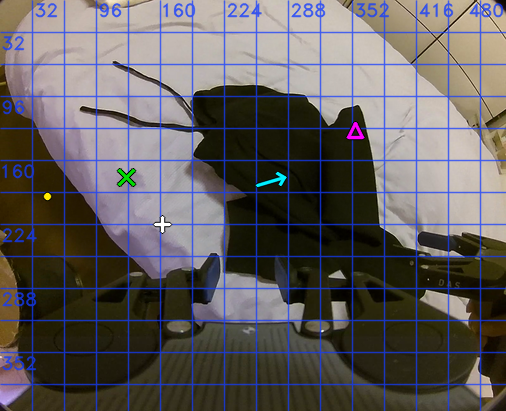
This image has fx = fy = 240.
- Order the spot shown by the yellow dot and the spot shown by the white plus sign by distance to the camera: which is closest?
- The spot shown by the white plus sign.
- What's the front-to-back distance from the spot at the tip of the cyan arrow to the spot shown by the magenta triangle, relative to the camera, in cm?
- 6.4 cm.
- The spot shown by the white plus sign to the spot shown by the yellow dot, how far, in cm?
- 107.7 cm.
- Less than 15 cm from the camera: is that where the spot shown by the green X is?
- No.
